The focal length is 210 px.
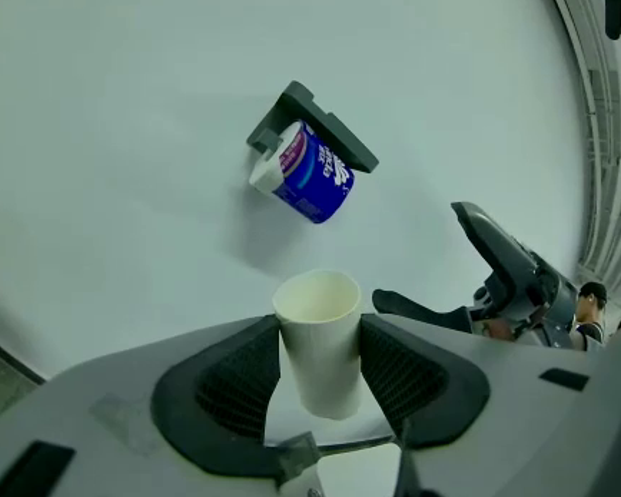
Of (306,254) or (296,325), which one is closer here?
(296,325)

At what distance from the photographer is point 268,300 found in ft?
1.47

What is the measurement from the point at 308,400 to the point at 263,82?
0.38m

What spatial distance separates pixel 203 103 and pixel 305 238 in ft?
0.95

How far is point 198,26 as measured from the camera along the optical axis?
0.20 meters

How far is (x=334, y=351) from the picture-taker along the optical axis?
94 millimetres

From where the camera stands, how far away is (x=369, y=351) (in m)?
0.09

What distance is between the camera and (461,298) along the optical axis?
2.281 ft

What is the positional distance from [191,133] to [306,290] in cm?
31.1

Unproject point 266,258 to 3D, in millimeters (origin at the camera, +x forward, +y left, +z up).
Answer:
(405, 81, -20)

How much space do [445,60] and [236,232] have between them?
1.903ft

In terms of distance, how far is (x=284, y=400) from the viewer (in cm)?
58.8

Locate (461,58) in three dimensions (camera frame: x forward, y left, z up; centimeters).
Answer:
(32.4, -36.5, 43.8)

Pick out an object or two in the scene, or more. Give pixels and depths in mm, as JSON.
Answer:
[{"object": "white tube", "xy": [318, 327], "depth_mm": 87}]

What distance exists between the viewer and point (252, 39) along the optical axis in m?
0.23

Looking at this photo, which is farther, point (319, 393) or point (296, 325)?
point (319, 393)

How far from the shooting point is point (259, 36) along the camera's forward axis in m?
0.23

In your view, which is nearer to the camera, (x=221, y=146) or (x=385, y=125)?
(x=221, y=146)
